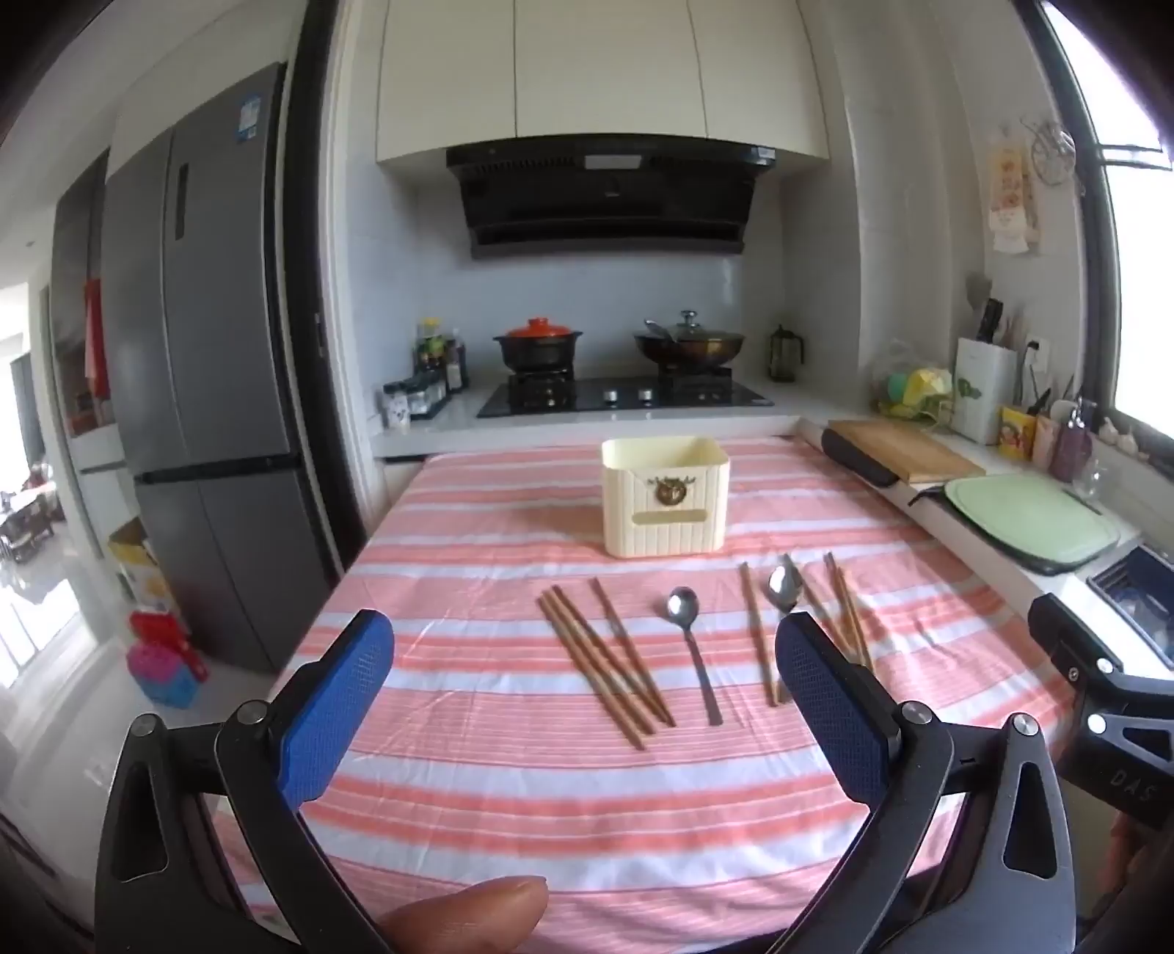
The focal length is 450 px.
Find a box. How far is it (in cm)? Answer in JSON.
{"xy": [666, 488], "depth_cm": 55.0}
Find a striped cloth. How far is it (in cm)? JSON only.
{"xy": [486, 763], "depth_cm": 30.9}
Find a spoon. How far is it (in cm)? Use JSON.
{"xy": [682, 604], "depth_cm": 47.2}
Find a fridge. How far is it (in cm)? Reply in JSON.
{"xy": [202, 385], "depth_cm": 85.0}
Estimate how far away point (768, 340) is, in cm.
148.2
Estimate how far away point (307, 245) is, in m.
0.734
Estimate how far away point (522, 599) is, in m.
0.518
